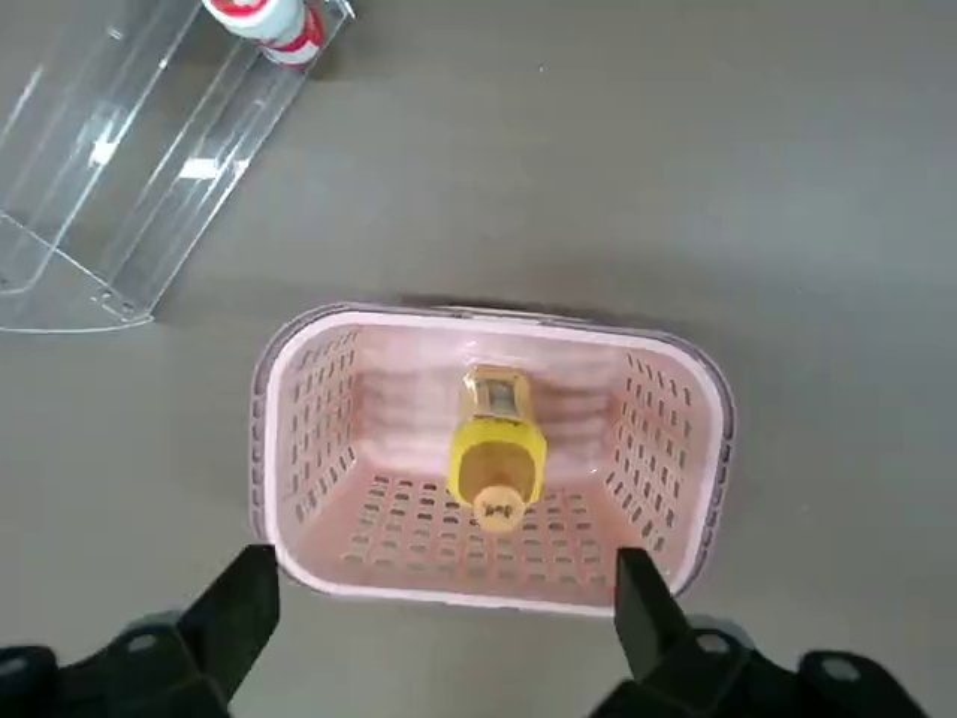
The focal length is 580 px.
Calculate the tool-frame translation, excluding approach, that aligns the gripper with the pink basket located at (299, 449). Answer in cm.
left by 12.3 centimetres, down by 3.9 centimetres
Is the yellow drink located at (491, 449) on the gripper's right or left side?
right
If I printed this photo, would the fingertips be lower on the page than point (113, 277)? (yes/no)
yes
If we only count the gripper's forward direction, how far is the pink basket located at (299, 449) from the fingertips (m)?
~0.247 metres
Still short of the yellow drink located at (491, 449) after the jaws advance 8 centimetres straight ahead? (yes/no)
yes
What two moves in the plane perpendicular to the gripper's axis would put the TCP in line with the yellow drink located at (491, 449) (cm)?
right by 1.1 centimetres, down by 2.4 centimetres
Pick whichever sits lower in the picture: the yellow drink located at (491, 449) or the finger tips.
the finger tips
